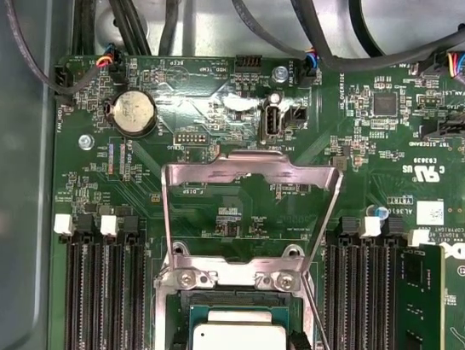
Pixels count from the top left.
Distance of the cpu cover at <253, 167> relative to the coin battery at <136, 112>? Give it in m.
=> 0.062 m
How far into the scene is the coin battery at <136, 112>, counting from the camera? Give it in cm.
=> 16.0 cm
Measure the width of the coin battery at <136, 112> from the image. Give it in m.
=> 0.023 m
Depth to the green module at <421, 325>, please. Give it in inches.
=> 5.5 in
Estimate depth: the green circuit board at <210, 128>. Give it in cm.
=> 16.5 cm
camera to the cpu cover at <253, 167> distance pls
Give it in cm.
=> 16.3 cm
